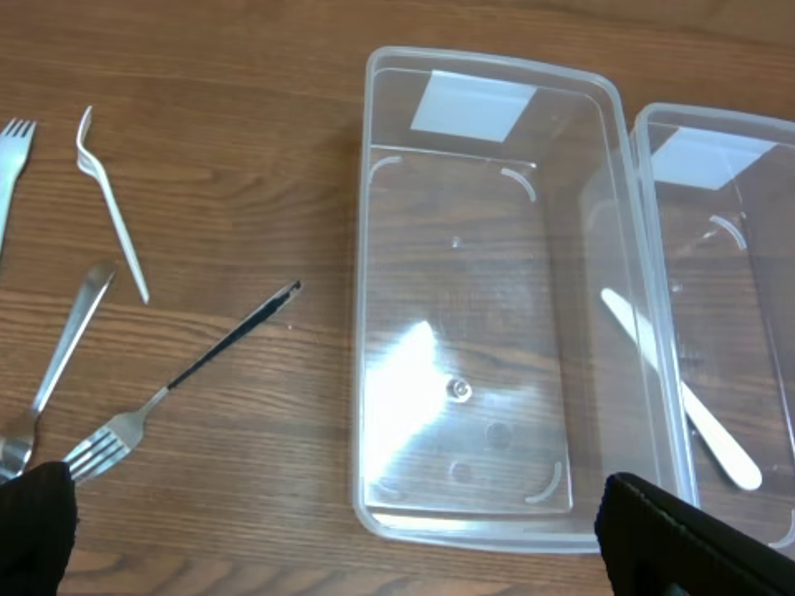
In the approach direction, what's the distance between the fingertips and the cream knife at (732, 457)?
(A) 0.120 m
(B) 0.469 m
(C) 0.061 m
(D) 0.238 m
D
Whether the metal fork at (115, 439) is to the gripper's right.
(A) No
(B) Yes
A
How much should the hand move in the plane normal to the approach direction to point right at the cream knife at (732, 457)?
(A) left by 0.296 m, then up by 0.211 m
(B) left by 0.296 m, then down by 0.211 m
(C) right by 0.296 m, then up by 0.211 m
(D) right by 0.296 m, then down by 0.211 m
D
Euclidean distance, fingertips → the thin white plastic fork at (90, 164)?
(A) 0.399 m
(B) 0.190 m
A
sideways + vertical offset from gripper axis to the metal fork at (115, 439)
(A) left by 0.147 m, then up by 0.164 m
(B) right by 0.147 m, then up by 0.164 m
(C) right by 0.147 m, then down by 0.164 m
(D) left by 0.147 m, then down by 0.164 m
D
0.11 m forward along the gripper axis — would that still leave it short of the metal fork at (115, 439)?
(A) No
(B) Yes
B
